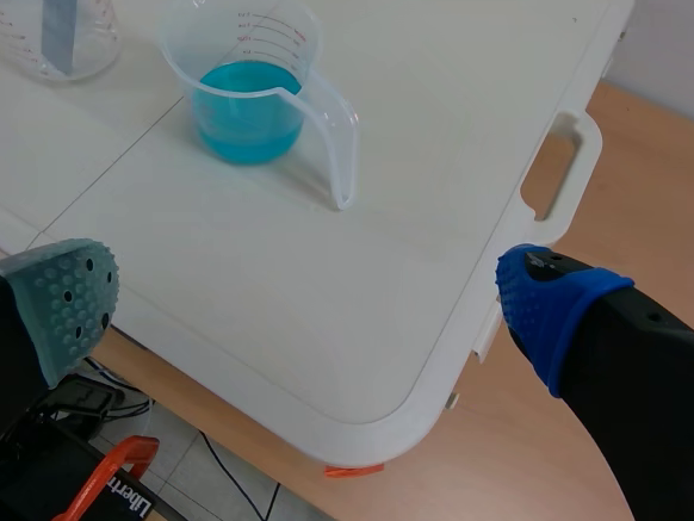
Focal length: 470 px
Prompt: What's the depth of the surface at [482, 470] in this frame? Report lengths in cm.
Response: about 37.1 centimetres

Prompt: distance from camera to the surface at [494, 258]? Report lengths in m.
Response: about 0.309 metres

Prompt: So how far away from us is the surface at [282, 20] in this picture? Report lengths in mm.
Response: about 289 millimetres

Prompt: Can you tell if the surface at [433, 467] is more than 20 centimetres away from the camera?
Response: yes

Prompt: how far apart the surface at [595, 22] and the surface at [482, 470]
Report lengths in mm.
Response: about 395 millimetres

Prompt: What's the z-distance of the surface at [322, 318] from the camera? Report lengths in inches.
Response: about 11.3 inches

